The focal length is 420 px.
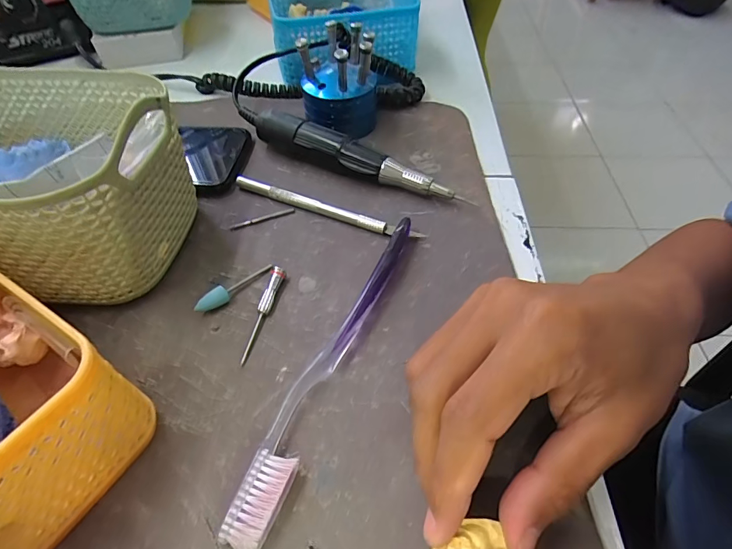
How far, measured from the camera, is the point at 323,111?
318mm

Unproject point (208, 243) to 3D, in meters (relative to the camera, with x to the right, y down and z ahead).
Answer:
(-0.101, -0.020, 0.267)

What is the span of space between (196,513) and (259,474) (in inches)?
1.20

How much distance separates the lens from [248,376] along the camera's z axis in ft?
0.68

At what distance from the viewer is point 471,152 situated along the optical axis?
0.33 metres

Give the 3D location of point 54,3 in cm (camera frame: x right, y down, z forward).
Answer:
(-30.2, -26.3, 40.3)

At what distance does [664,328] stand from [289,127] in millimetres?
260

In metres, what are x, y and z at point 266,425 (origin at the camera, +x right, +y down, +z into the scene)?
(-0.046, 0.070, 0.193)

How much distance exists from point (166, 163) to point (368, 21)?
9.08 inches

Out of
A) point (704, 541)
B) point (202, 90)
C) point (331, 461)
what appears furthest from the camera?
point (202, 90)

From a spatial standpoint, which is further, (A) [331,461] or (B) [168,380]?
(B) [168,380]

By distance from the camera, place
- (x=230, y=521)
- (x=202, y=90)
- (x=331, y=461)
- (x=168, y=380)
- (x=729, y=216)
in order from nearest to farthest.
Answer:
(x=230, y=521), (x=331, y=461), (x=168, y=380), (x=729, y=216), (x=202, y=90)

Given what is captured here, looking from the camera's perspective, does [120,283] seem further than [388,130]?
No

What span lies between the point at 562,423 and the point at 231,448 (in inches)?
5.52

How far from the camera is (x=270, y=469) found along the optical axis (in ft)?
0.56

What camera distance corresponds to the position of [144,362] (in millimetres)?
214

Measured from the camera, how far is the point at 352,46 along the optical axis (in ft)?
1.06

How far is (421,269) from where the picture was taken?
9.85 inches

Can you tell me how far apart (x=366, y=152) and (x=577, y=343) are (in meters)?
0.20

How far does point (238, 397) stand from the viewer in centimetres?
20.0

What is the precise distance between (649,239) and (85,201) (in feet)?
5.51

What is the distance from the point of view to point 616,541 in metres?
0.16
